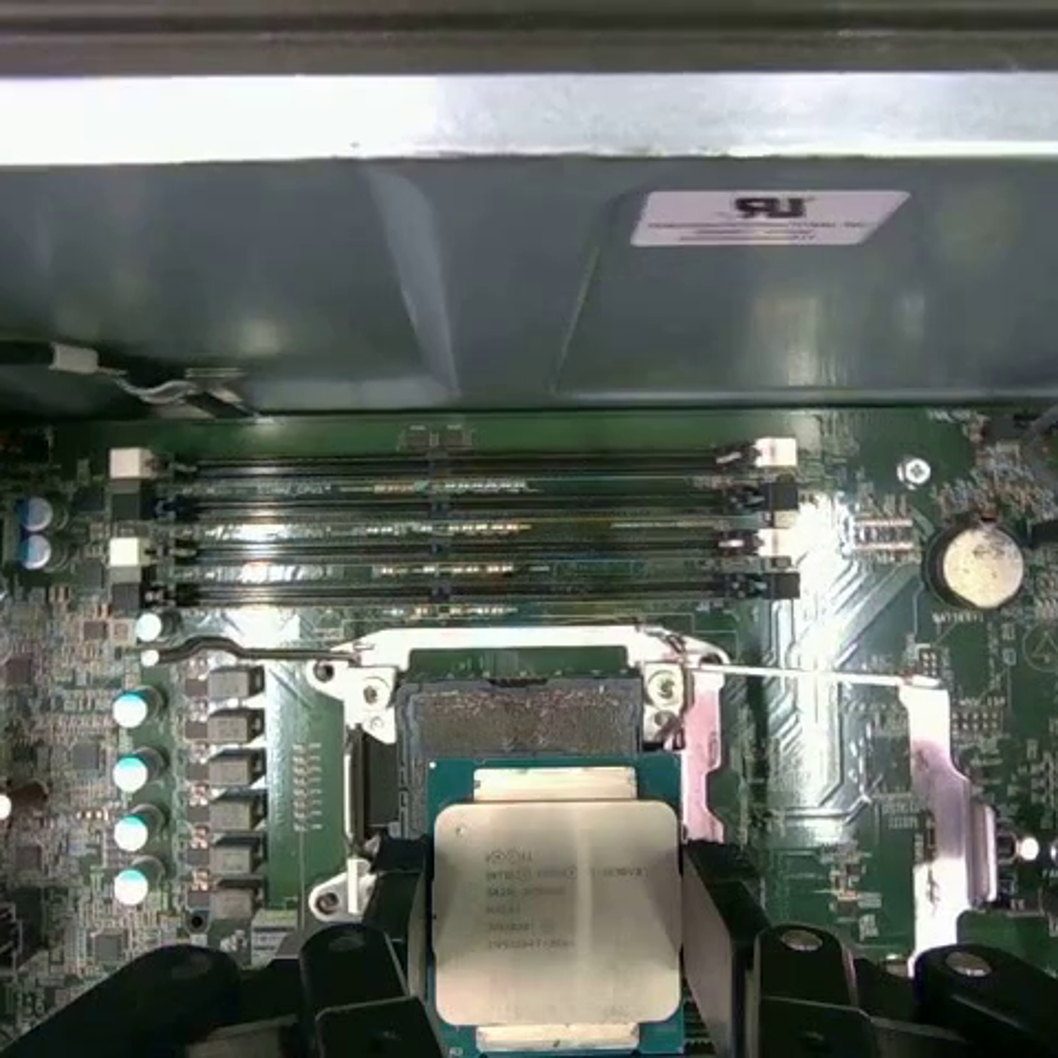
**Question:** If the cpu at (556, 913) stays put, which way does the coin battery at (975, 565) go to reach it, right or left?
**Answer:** left

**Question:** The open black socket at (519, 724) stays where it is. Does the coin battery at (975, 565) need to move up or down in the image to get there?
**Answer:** down

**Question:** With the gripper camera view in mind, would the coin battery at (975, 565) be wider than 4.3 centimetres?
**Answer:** no

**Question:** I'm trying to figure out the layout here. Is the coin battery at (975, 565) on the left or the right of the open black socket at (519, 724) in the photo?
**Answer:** right

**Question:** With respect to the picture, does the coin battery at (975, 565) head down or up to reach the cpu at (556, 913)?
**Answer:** down

